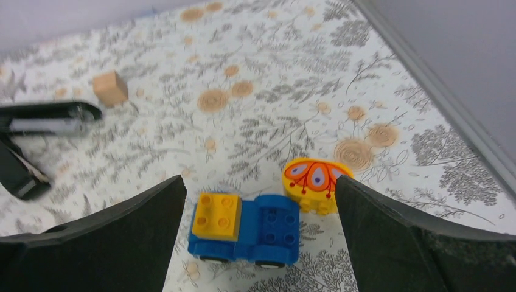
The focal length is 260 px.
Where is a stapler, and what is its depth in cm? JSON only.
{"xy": [52, 118], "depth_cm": 32.0}
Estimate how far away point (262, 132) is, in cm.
30.2
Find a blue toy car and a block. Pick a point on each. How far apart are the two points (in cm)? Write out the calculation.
Blue toy car: at (266, 244), depth: about 21.8 cm
Block: at (110, 86), depth: about 32.9 cm
Difference across the image: about 25.0 cm
Depth difference = 32.9 - 21.8 = 11.1 cm
Distance = sqrt(difference across the image^2 + depth difference^2) = sqrt(25.0^2 + 11.1^2) = 27.4 cm
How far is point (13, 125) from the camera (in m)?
0.32
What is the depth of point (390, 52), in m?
0.35
